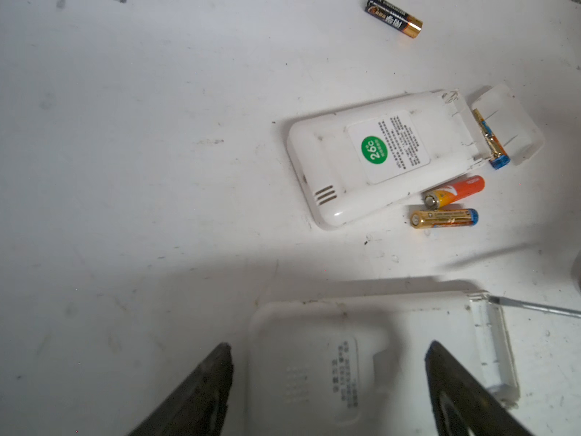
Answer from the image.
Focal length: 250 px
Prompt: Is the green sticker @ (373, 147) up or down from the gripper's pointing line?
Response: up

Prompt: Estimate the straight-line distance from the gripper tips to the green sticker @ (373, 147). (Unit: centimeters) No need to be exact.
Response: ~9 centimetres

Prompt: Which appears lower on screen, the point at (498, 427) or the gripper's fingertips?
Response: the point at (498, 427)

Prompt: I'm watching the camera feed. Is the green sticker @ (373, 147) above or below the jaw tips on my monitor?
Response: above

